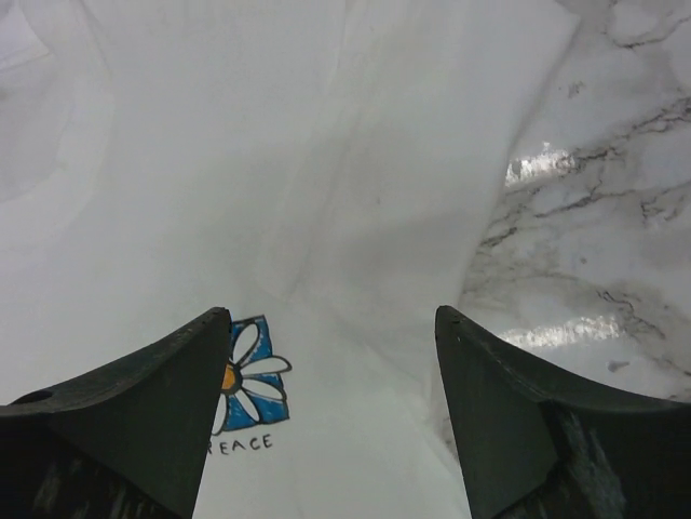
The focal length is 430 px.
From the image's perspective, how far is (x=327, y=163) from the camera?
0.745 feet

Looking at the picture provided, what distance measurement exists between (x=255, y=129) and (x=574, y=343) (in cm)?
20.7

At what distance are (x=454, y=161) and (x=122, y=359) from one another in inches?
6.94

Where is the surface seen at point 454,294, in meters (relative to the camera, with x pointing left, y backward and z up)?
(-0.057, -0.230, -0.018)

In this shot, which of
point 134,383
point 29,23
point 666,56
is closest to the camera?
point 134,383

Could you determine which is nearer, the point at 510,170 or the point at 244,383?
the point at 510,170

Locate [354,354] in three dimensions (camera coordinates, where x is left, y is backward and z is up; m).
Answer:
(-0.004, -0.245, -0.053)

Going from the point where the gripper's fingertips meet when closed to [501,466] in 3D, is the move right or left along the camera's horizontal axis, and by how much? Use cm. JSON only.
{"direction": "right", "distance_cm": 3.8}

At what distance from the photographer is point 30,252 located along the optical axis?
0.269 meters

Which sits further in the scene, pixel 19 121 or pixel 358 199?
pixel 19 121

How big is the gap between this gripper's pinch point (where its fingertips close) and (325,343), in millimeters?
102

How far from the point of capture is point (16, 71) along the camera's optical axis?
247 mm

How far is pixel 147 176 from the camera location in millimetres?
246

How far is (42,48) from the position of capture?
24.1 cm

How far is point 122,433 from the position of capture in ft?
0.258

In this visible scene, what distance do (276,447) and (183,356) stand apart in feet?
0.601

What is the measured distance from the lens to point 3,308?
0.280m

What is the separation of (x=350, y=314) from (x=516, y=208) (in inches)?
4.15

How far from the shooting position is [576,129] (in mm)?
205

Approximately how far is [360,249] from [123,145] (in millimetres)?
150

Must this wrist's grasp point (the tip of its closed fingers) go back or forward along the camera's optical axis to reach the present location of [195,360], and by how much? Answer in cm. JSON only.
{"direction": "back", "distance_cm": 3.3}

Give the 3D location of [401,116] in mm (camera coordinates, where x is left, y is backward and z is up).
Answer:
(-27, -217, 74)

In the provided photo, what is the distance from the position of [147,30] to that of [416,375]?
0.795 ft

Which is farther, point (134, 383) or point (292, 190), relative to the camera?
point (292, 190)

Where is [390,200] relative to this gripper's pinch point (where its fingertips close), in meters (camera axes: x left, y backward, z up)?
(-0.028, -0.077, 0.052)

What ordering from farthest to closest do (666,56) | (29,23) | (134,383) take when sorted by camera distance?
1. (29,23)
2. (666,56)
3. (134,383)

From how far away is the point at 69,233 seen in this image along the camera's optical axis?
26.1 cm
